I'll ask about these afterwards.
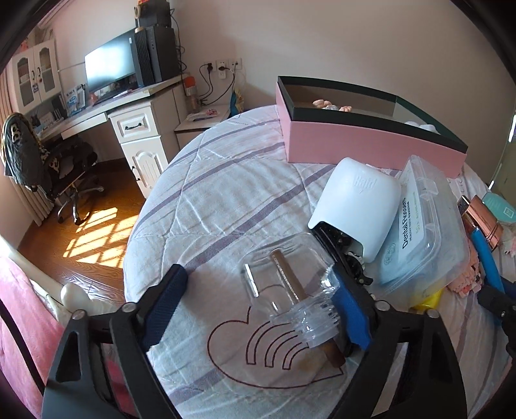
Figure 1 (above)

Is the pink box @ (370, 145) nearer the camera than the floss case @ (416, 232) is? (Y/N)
N
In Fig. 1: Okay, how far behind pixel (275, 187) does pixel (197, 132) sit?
33.5 inches
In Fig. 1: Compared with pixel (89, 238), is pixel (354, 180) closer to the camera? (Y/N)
Y
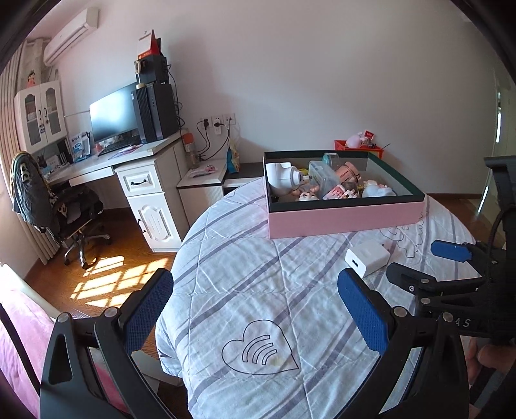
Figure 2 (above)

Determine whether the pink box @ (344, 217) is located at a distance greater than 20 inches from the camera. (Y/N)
N
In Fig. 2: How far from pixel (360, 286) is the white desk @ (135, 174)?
45.2 inches
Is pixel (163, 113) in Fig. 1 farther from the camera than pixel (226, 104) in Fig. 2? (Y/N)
N
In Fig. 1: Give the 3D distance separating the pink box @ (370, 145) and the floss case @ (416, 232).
5.4 inches
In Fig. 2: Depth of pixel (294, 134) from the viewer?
52.9 inches
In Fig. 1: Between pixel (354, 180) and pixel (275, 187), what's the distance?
2.9 inches
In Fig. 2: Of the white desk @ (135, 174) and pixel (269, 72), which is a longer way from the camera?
Pixel (269, 72)
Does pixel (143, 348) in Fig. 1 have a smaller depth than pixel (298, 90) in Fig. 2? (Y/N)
Y
